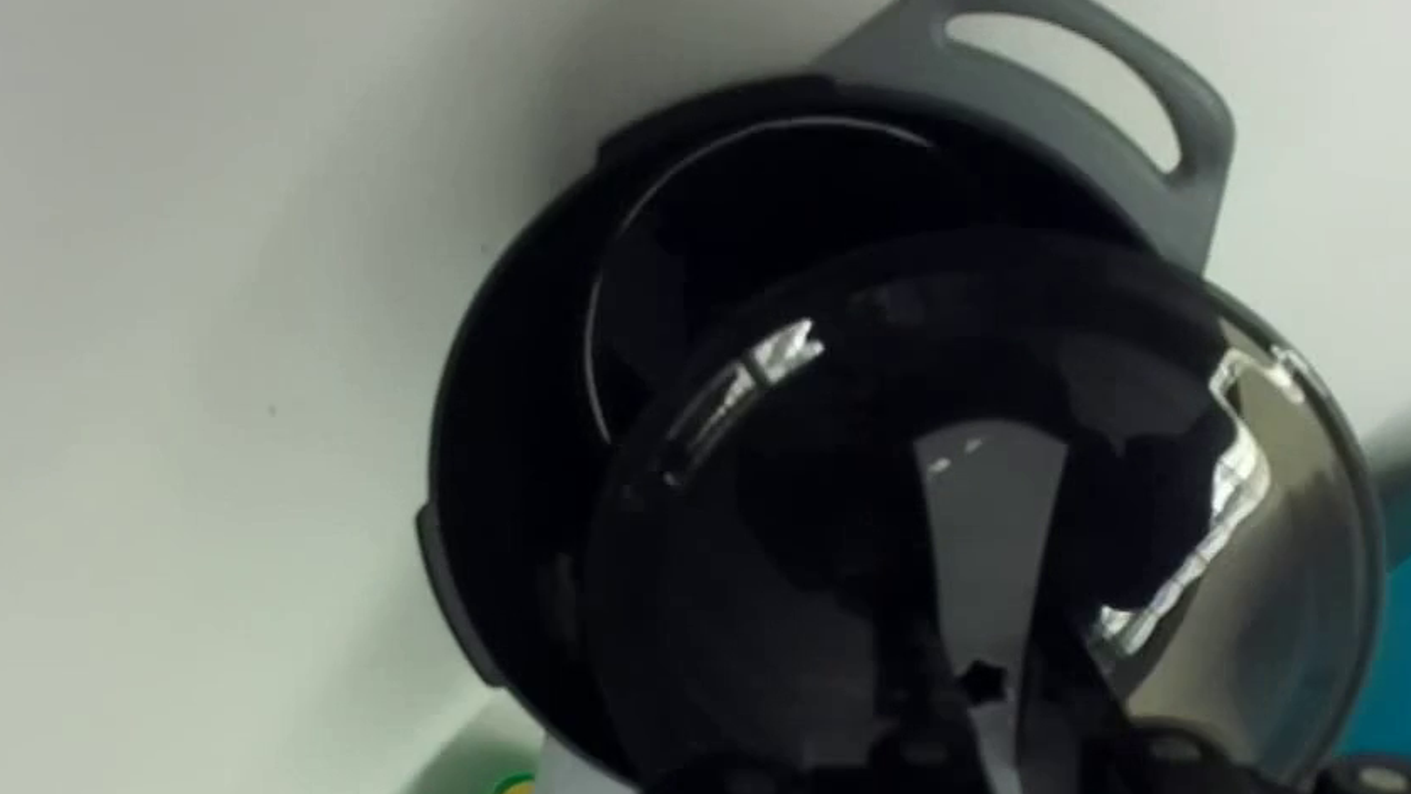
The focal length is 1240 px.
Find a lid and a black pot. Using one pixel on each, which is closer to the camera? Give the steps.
Lid: at (988, 456), depth ≈ 16.4 cm
Black pot: at (508, 617), depth ≈ 19.5 cm
Comparison: 16.4 < 19.5
Answer: lid
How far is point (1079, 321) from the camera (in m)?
0.158
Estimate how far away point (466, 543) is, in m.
0.190
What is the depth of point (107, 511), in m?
0.278
